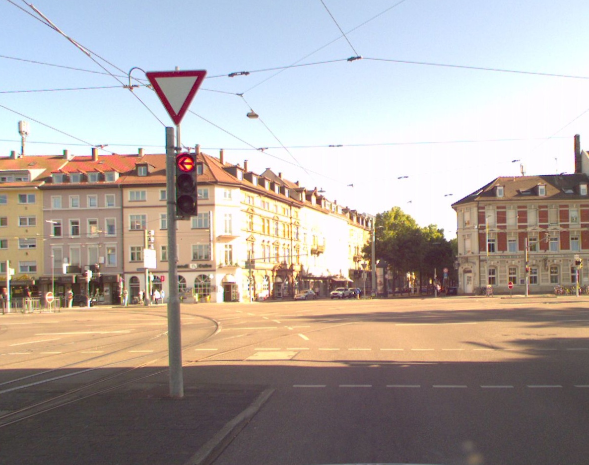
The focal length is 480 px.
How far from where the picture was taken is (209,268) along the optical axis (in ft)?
196

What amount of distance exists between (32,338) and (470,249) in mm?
50186

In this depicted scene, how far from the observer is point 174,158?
6822 millimetres

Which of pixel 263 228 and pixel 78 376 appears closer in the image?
pixel 78 376

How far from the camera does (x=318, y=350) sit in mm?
10318

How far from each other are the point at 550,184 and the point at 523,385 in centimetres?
5857

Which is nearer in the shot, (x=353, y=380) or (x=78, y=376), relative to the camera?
(x=353, y=380)

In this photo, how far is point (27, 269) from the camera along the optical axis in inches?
2507

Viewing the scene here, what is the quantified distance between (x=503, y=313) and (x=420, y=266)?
177ft

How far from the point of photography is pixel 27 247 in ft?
210

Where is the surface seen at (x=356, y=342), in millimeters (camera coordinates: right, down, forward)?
(1578, 2703, 11679)

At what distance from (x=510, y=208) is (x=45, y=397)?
5653cm

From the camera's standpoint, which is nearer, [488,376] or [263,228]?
[488,376]

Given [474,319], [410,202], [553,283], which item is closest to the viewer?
[474,319]

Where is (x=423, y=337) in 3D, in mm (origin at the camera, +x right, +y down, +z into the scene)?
(3508, 2778, 12375)

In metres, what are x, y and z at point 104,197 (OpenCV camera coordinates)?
(-22.39, -3.91, 62.93)

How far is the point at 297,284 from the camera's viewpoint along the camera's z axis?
249 ft

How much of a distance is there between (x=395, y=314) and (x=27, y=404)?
56.0ft

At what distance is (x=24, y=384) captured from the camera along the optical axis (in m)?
7.85

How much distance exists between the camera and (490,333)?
12.9 metres

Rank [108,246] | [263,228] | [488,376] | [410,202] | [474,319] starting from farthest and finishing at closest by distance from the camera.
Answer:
[263,228] → [108,246] → [410,202] → [474,319] → [488,376]

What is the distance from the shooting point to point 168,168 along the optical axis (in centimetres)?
672

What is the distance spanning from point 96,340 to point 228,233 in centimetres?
4656
